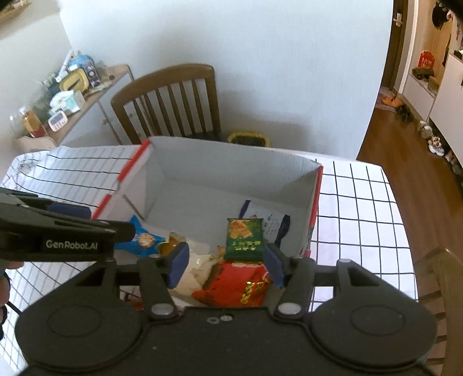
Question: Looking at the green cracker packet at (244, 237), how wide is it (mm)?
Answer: ~48 mm

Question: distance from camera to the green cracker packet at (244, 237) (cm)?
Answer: ~27.1 cm

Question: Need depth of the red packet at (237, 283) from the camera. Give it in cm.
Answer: ~23.2 cm

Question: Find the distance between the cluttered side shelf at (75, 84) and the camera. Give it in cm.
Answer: ~73.1 cm

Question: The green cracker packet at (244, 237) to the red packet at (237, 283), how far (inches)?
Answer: ~2.5 in

